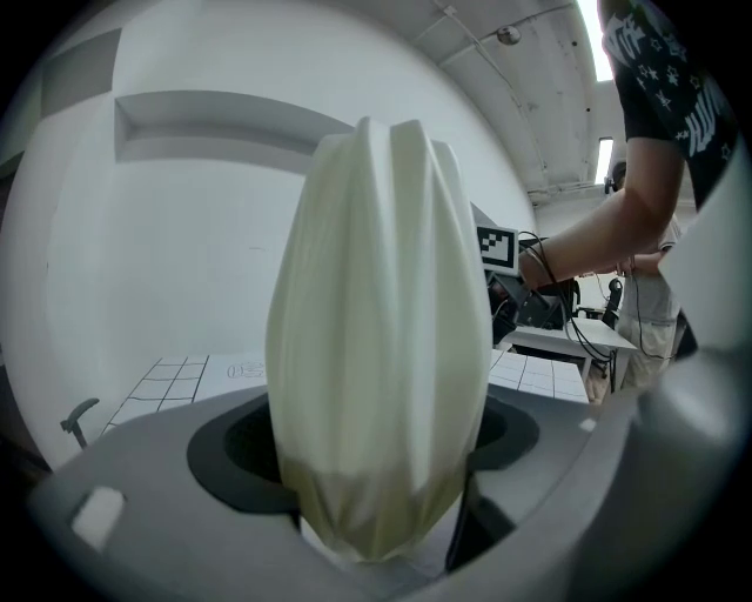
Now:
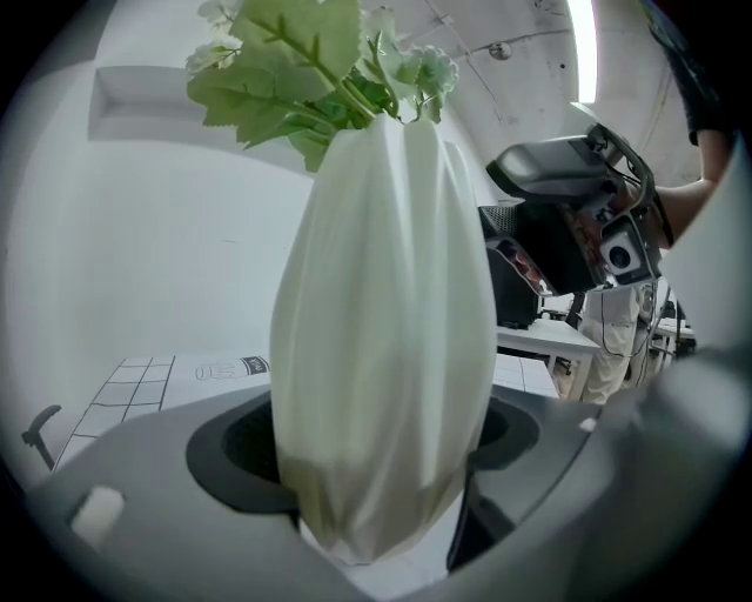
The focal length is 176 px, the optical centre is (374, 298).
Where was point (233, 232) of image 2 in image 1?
[261, 240]
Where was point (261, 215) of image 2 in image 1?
[287, 223]
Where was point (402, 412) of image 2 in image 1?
[392, 418]
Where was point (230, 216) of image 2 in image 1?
[258, 225]
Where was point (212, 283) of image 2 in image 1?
[244, 288]
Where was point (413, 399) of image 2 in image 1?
[401, 407]
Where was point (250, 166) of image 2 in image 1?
[274, 176]
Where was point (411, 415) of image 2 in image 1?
[401, 422]
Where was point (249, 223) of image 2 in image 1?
[277, 231]
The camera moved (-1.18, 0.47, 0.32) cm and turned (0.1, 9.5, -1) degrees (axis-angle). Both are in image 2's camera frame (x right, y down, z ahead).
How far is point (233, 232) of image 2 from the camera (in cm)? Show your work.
Same point in image 1: (261, 240)
Lens distortion: too large to triangulate
Depth by eye: about 41.6 cm
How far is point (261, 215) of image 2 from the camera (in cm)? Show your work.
Same point in image 1: (287, 223)
Lens distortion: too large to triangulate
Depth by eye: about 46.7 cm
